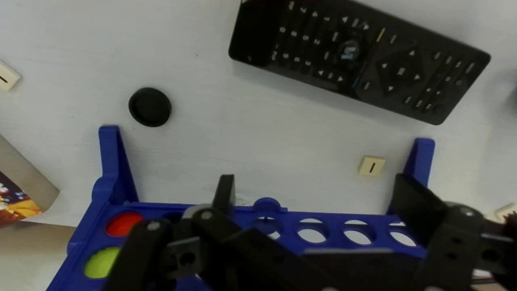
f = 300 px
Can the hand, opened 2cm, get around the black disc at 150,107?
No

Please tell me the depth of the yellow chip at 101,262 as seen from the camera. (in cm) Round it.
19cm

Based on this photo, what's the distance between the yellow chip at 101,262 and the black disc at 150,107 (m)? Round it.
0.12m

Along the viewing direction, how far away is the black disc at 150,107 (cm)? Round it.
23cm

